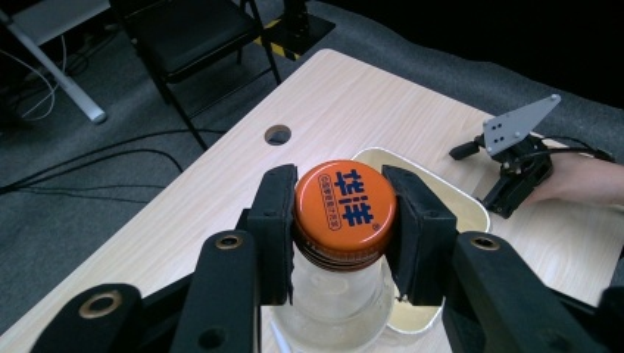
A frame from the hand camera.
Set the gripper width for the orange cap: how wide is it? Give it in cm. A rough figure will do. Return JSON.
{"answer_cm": 3}
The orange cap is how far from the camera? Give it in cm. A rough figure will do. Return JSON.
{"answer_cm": 9}
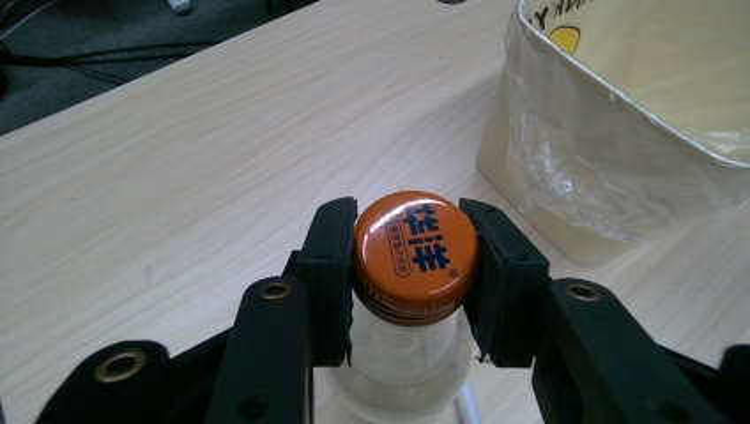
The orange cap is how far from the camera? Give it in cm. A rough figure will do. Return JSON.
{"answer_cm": 9}
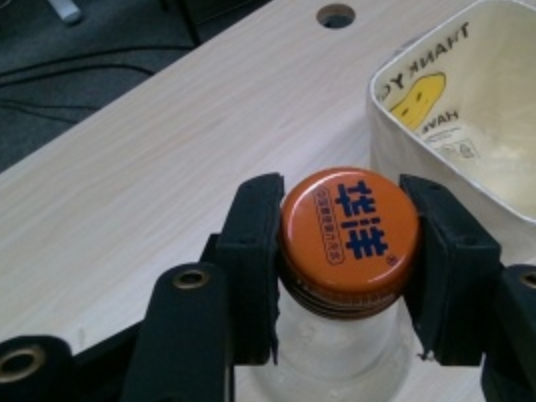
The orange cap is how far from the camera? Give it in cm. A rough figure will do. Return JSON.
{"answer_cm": 9}
